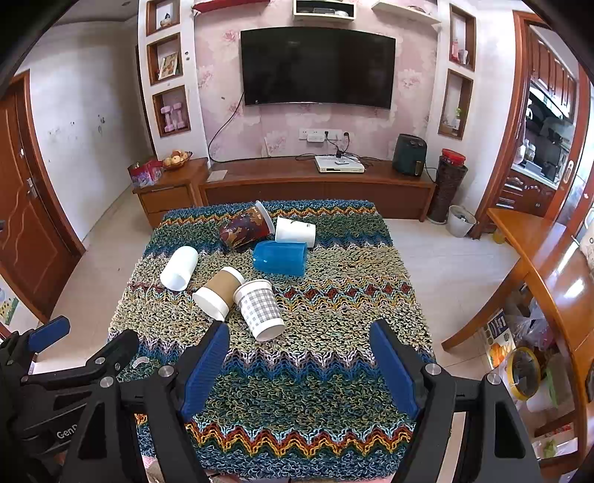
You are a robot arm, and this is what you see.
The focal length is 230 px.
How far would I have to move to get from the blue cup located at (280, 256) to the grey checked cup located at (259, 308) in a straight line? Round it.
0.12 m
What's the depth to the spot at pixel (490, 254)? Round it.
1.45 m
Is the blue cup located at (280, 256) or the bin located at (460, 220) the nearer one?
the blue cup
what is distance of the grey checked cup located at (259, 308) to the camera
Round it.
0.34 m
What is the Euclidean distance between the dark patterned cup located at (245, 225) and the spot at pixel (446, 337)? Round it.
1.15 m
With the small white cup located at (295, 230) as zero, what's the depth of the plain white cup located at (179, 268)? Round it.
-0.07 m
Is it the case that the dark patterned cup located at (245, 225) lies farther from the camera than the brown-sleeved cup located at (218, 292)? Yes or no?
yes
